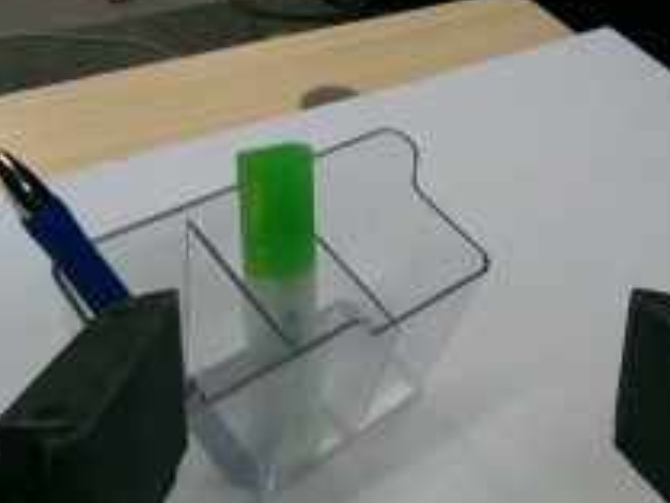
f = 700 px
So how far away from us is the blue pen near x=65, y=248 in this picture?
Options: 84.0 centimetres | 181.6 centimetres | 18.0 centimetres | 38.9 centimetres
18.0 centimetres
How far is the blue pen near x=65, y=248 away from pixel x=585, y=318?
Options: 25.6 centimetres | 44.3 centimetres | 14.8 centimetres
25.6 centimetres
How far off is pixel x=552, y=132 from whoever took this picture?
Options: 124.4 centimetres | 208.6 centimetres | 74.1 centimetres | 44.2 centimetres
44.2 centimetres
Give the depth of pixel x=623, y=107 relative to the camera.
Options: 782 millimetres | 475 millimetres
475 millimetres
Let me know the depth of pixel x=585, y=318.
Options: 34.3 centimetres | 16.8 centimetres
34.3 centimetres
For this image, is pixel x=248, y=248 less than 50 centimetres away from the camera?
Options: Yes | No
Yes
